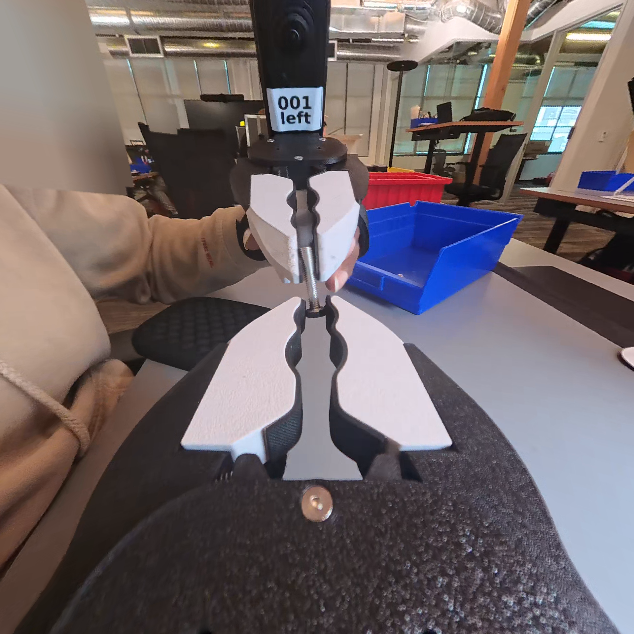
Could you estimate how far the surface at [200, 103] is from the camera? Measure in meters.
I'd say 4.731 m.
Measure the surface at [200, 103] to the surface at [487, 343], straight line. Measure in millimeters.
Just about 6264 mm.
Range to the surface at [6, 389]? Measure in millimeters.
169 mm.
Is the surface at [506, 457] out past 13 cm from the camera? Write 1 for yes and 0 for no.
0
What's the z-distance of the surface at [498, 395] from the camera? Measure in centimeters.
Estimated at 25.7 cm.
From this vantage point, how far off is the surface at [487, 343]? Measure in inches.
Approximately 12.8 in.
